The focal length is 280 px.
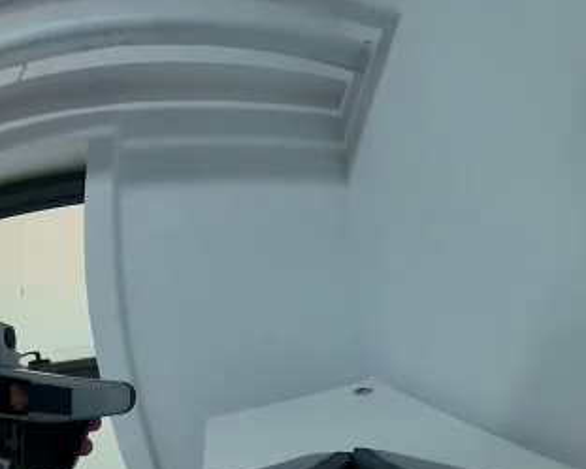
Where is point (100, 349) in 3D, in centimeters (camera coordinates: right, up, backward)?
(-69.9, -36.1, -90.2)

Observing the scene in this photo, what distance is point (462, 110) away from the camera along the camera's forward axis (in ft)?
2.079

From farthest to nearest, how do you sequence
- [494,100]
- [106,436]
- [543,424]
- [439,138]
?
1. [106,436]
2. [439,138]
3. [494,100]
4. [543,424]

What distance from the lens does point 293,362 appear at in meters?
1.063

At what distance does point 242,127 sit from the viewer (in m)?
1.253

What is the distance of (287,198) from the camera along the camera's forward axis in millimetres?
1222

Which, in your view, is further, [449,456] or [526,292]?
[526,292]

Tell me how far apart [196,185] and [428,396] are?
113.0 cm

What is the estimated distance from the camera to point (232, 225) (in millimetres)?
1146

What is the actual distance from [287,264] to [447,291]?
650 mm

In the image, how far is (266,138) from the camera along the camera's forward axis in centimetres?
126.6

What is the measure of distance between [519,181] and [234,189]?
0.978 metres

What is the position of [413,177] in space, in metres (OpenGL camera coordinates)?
(0.354, 0.183, -0.824)

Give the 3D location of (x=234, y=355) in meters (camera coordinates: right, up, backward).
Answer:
(-0.235, -0.443, -1.026)

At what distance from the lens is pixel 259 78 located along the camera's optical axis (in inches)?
48.98

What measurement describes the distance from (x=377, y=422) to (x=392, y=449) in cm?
13.0

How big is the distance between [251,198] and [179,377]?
736mm

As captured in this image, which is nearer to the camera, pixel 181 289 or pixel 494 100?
pixel 494 100

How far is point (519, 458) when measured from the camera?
0.298 metres

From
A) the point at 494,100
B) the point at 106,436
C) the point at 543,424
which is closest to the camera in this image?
the point at 543,424

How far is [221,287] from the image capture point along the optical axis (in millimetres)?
1080

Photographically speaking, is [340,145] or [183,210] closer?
[183,210]

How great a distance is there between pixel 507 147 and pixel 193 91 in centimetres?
121.2
